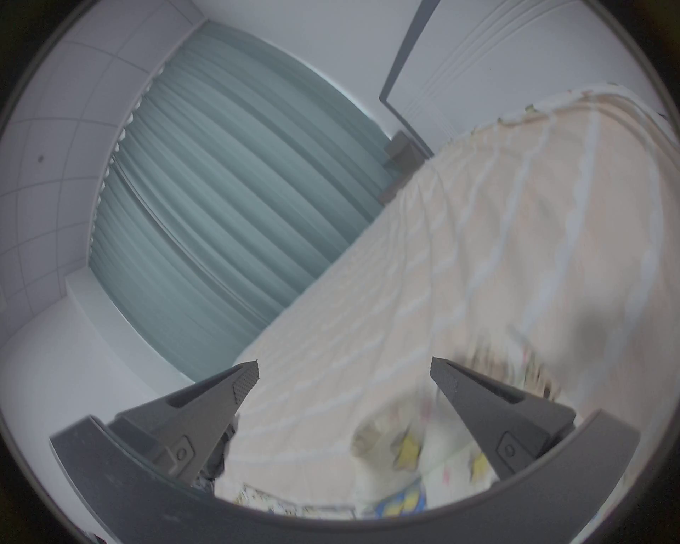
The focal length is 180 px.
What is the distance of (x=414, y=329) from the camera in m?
0.24

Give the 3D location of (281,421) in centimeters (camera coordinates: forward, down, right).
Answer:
(31.5, 31.8, -12.4)

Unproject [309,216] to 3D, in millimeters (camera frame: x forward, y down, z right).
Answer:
(1251, -385, -214)

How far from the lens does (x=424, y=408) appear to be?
15.0 centimetres

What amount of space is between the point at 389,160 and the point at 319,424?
4.346 feet

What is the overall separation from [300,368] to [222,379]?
0.42 m

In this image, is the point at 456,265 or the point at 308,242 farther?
the point at 308,242

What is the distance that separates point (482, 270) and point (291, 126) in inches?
54.95

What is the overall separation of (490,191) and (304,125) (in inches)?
51.74

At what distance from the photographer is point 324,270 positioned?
4.531 ft

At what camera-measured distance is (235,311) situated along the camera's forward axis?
145.4 cm

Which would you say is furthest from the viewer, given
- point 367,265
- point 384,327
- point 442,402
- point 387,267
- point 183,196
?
point 183,196

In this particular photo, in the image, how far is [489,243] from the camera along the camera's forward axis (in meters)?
0.18

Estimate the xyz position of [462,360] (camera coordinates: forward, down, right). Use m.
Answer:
(0.152, 0.088, 0.124)

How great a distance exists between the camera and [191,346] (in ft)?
5.27

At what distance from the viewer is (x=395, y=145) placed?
97.3 cm

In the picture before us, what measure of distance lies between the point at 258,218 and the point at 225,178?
401 millimetres

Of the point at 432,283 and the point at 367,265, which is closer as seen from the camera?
the point at 432,283

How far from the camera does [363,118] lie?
1050mm

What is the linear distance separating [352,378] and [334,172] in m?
1.24

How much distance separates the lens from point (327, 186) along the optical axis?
119.2cm

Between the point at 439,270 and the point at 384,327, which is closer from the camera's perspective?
the point at 439,270

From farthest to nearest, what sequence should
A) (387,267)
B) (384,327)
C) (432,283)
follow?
(387,267), (384,327), (432,283)
